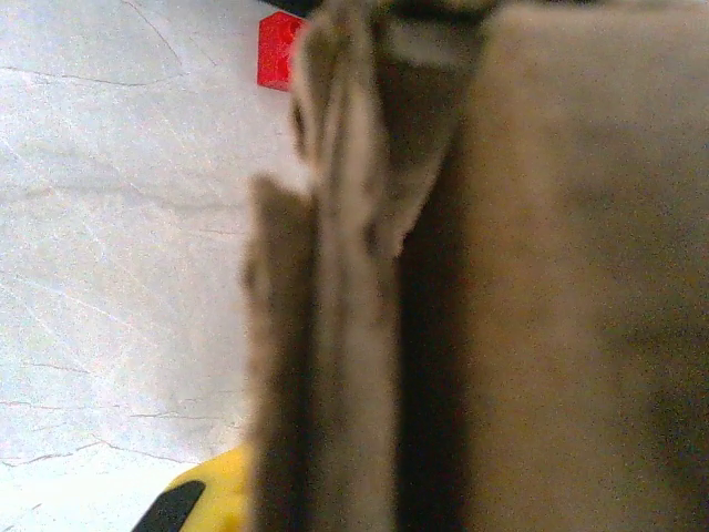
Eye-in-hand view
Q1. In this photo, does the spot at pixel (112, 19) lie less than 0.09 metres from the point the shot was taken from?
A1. nope

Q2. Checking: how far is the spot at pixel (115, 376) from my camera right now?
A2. 0.204 metres

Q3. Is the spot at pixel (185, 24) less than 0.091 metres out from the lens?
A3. nope

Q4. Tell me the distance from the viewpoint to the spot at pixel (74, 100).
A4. 0.176 metres

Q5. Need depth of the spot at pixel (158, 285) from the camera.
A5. 0.210 metres

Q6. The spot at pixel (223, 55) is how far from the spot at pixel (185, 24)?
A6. 0.021 metres

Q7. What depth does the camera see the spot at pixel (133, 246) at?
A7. 0.200 metres

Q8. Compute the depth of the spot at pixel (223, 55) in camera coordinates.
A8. 0.212 metres

